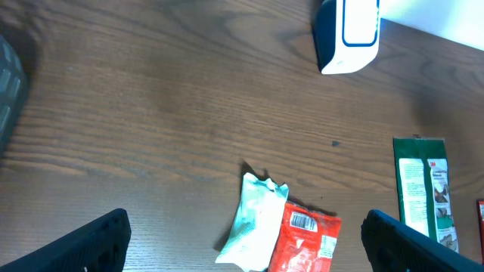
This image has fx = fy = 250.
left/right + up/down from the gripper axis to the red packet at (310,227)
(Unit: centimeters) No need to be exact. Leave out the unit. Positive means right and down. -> (10, 21)
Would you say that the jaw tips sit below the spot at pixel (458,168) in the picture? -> yes
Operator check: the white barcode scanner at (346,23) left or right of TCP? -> right
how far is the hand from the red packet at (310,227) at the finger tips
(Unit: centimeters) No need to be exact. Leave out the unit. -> 31
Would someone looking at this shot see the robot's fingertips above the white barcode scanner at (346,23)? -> no
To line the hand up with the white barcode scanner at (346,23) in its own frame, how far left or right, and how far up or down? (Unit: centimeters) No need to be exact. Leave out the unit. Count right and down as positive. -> (16, -6)
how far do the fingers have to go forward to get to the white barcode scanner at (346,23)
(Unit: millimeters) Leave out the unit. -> 346
